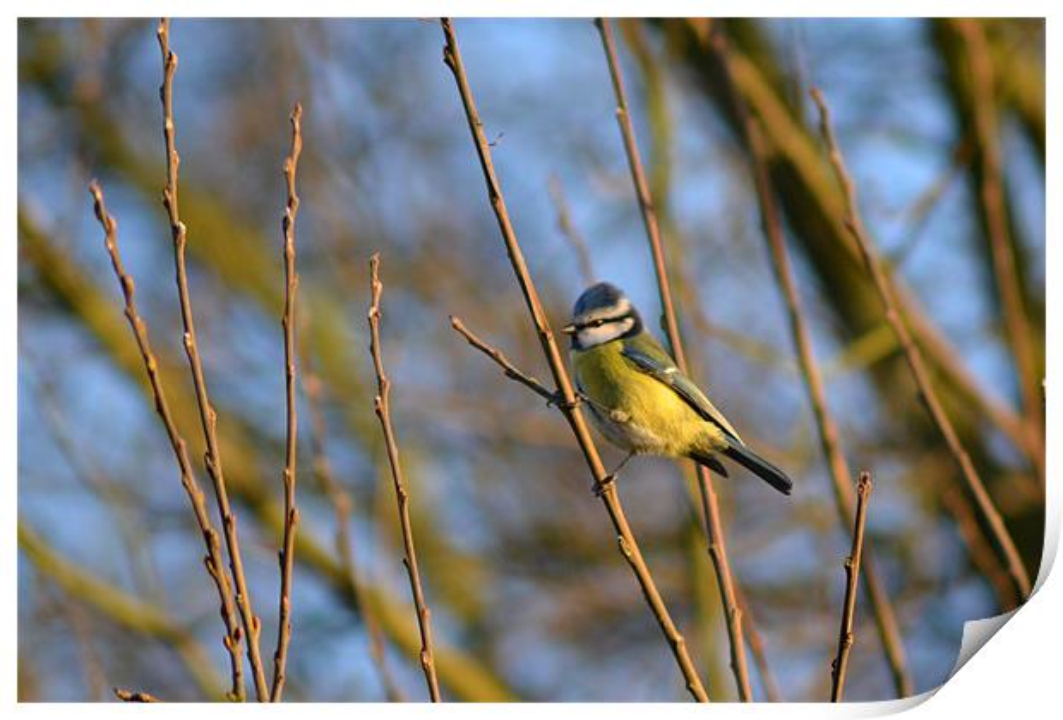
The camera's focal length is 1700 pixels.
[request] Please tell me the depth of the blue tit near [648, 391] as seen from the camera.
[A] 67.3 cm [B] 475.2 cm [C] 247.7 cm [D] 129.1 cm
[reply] [A] 67.3 cm
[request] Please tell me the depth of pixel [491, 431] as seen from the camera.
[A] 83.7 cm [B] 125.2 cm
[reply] [A] 83.7 cm
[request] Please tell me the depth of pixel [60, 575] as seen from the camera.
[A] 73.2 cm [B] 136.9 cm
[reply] [A] 73.2 cm
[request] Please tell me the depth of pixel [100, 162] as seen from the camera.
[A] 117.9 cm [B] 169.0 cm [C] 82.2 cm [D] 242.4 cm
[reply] [C] 82.2 cm
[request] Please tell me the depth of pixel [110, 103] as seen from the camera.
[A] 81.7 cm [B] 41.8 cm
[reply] [A] 81.7 cm
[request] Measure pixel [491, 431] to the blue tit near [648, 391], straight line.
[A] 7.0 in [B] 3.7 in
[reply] [A] 7.0 in
